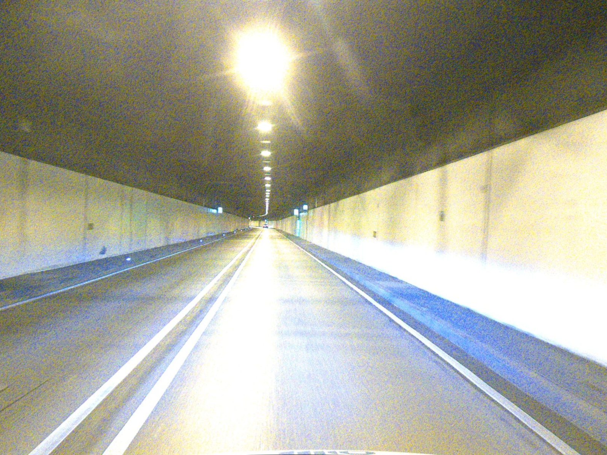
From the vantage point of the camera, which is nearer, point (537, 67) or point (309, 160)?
point (537, 67)

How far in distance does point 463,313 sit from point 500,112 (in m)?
3.16

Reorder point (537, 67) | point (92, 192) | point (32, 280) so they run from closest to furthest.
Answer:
point (537, 67) < point (32, 280) < point (92, 192)

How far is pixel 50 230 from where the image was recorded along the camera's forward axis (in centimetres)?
1644

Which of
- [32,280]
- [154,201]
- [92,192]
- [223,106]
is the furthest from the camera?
[154,201]

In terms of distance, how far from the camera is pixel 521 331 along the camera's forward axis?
27.2ft

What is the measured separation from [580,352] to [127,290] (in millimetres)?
10000

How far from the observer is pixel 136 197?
26941mm

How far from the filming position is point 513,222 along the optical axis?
9.22 meters

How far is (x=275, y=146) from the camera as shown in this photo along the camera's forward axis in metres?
28.2

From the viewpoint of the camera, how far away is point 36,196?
1537 centimetres

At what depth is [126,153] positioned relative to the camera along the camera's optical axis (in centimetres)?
2477

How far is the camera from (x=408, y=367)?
671cm

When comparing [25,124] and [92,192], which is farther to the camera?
[92,192]

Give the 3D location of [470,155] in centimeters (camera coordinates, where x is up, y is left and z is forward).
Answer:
(125, -305, 1118)

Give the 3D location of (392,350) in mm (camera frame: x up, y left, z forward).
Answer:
(-1459, -1100, 7642)

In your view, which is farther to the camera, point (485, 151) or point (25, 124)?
point (25, 124)

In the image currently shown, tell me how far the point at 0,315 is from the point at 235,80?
310 inches

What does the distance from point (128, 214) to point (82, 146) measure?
22.6ft

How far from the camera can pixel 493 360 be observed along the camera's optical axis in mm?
6947

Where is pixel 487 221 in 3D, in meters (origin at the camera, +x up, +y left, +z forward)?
(0.10, -3.07, 10.27)

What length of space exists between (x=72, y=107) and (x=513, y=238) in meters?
13.5

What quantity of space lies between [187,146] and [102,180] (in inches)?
299
